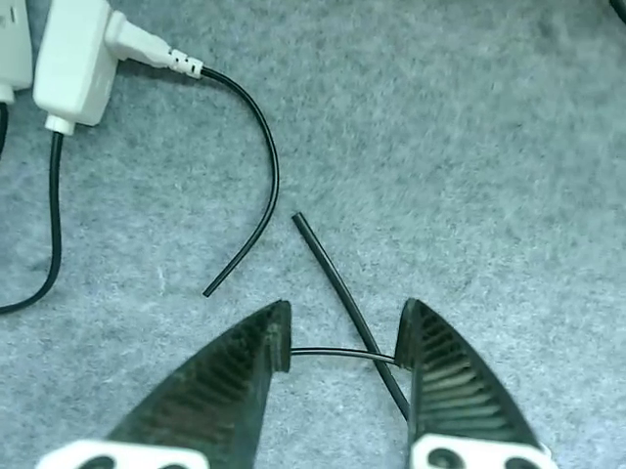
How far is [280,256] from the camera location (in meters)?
0.215

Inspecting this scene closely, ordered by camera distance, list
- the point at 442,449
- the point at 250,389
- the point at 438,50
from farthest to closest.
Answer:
the point at 438,50 > the point at 250,389 > the point at 442,449

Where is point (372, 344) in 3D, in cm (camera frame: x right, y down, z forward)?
(2.3, 5.4, 21.6)

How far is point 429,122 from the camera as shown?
210mm

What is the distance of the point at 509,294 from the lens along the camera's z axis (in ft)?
0.723

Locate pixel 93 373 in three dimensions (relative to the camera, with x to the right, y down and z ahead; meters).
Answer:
(-0.114, 0.068, 0.217)

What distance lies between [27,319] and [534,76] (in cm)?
26.8

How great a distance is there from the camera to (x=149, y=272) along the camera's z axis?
0.214m

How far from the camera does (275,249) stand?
0.215 metres

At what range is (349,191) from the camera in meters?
0.213

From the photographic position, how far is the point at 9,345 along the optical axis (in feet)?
0.702

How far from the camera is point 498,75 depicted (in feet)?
0.683

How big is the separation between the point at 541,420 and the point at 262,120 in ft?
0.673

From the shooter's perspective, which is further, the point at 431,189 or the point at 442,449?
the point at 431,189

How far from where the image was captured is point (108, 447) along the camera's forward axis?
77 mm

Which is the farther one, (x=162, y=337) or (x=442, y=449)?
(x=162, y=337)

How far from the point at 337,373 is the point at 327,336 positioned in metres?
0.020

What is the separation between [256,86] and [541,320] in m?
0.181

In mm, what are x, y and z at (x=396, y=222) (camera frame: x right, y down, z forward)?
(35, -6, 215)

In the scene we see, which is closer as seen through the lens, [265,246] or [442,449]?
[442,449]

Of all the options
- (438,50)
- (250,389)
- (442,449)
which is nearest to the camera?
(442,449)

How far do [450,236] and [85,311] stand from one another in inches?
7.12

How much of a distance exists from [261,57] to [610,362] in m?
0.230
